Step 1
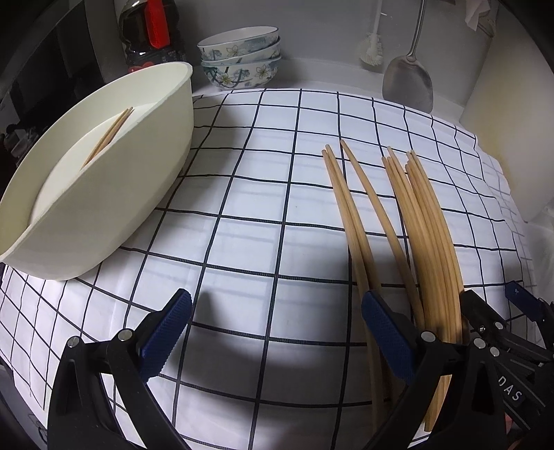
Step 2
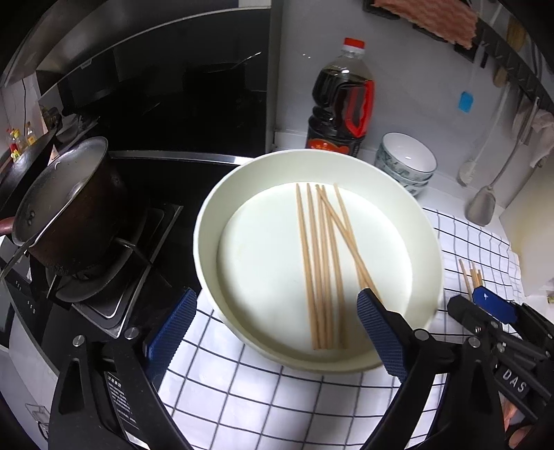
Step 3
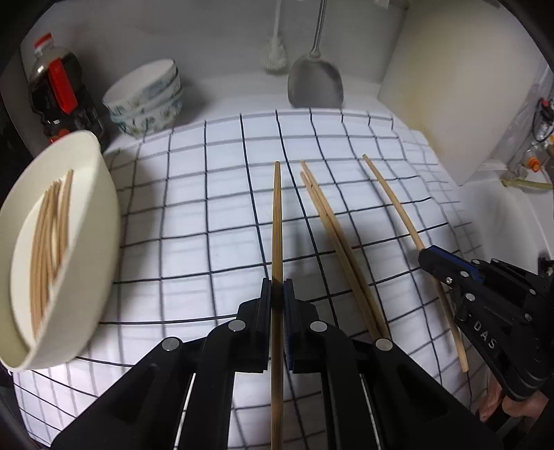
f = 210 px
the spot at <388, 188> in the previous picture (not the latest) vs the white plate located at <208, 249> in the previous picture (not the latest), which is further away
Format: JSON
{"value": "spot at <388, 188> in the previous picture (not the latest)"}
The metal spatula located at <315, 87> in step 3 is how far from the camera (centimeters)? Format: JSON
{"value_cm": 25.6}
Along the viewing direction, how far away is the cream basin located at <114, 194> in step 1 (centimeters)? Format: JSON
{"value_cm": 9.6}
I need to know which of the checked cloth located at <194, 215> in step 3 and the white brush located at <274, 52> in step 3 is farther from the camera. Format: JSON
{"value": "white brush"}
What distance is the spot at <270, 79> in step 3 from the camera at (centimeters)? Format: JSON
{"value_cm": 31.1}
